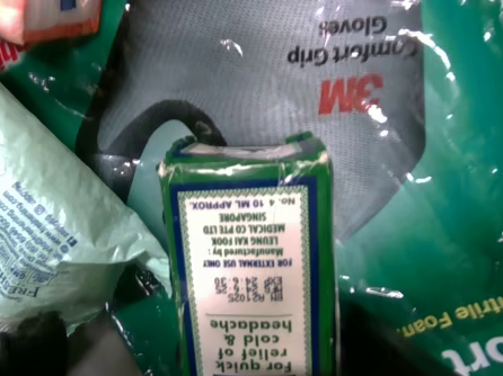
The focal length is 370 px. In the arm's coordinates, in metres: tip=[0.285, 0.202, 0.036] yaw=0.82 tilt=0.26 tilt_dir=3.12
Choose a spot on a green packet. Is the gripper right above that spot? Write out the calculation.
Green packet: at (246, 196)
Where the gripper would land: (205, 332)
Gap right in the picture ≈ 0.011 m
Gap up in the picture ≈ 0.042 m
Picture right, in the arm's axes = (cos(yaw), sin(yaw)) = (cos(0.82), sin(0.82)) = (0.682, 0.731)
Picture up, in the arm's axes = (-sin(yaw), cos(yaw)) = (-0.731, 0.682)
Move = gap right * picture right + gap up * picture up = 0.011 * (0.682, 0.731) + 0.042 * (-0.731, 0.682) = (-0.023, 0.037) m
Target = tip + move = (0.285, 0.202) + (-0.023, 0.037) = (0.262, 0.239) m
Length of the move = sqrt((-0.023)^2 + 0.037^2) = 0.044 m
Lined up (within 0.02 m)? 0.044 >= 0.02, so no
